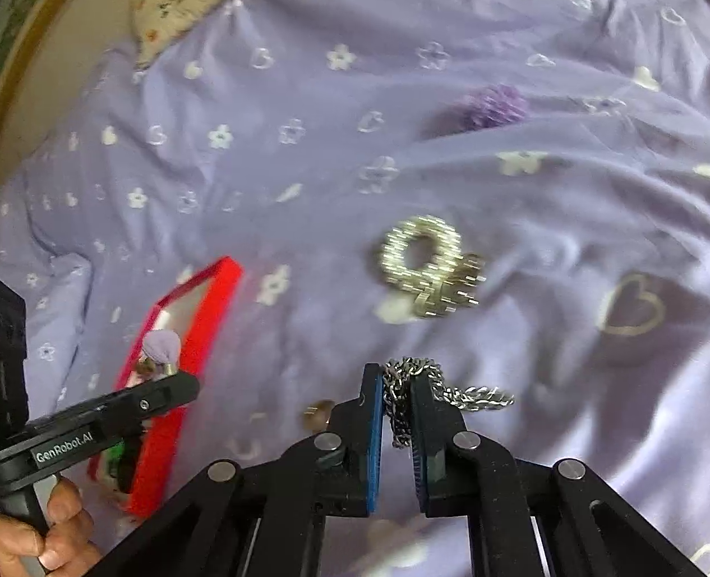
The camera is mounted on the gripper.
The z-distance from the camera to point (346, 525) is 0.136 m.
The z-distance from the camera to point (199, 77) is 0.493 m.
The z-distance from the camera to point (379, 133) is 0.397 m.
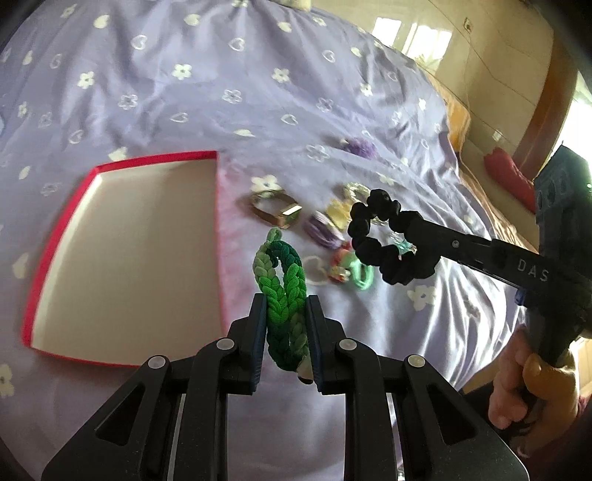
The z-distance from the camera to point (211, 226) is 0.243 m.
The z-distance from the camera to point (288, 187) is 0.324 m.
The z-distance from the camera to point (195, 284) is 0.193 m.
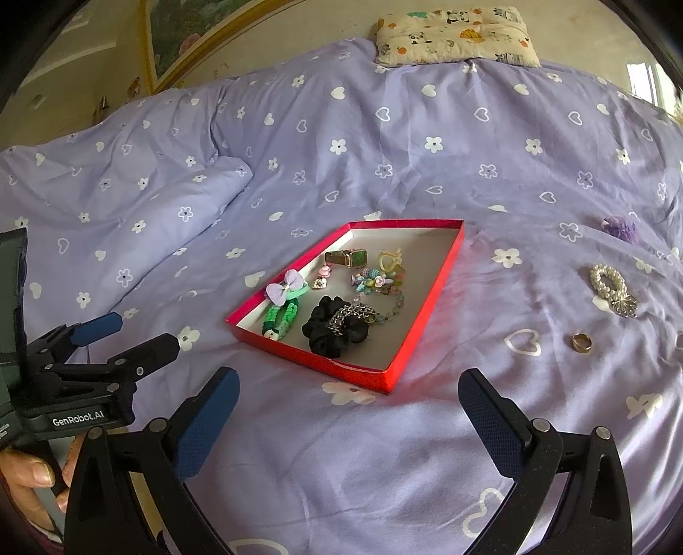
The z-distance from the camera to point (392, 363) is 0.175 m.
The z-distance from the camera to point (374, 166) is 0.579 m.
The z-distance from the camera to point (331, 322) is 0.256 m.
